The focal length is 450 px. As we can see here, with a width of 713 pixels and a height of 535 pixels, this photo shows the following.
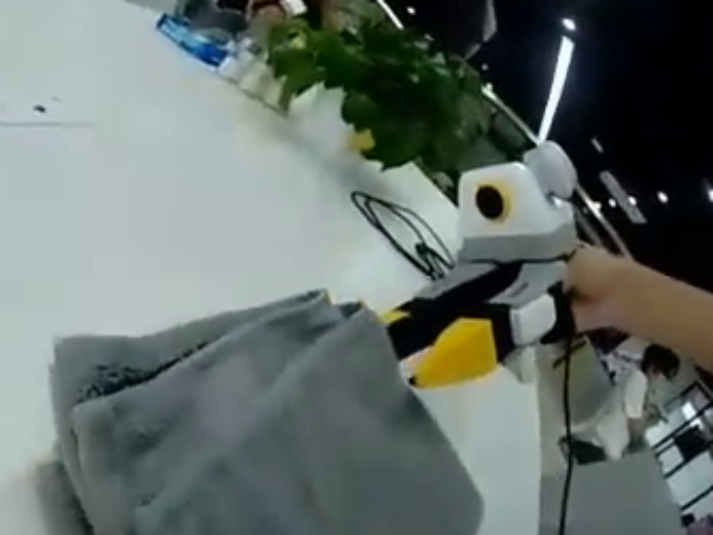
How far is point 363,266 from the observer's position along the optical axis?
0.51 m

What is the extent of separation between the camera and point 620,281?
0.30 meters

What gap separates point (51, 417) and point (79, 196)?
0.525 ft

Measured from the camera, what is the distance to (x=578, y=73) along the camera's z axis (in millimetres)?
4429

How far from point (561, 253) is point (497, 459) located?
266 mm

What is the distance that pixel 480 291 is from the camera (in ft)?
0.97

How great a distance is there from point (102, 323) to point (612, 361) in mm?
7024

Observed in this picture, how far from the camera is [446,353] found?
0.22 metres

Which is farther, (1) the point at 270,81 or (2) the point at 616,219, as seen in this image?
(2) the point at 616,219

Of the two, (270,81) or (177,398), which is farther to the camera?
(270,81)

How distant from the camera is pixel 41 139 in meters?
0.26

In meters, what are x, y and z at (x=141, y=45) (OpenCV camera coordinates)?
(-0.306, -0.365, 0.588)

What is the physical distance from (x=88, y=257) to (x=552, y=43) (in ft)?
17.50

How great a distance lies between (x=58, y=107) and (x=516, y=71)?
6058mm

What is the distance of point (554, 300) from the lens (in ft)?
0.86

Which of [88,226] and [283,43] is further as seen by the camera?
[283,43]

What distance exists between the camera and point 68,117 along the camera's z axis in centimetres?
30.0

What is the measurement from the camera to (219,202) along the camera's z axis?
0.37m

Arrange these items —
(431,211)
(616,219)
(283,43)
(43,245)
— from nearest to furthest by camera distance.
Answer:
(43,245)
(283,43)
(431,211)
(616,219)

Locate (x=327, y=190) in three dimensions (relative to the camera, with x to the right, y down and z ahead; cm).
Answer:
(-3.8, -11.0, 63.4)

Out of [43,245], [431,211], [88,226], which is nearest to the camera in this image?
[43,245]

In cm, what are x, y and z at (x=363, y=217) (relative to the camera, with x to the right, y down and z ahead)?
(1.2, -7.3, 66.2)

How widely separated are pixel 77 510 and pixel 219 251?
0.716 feet
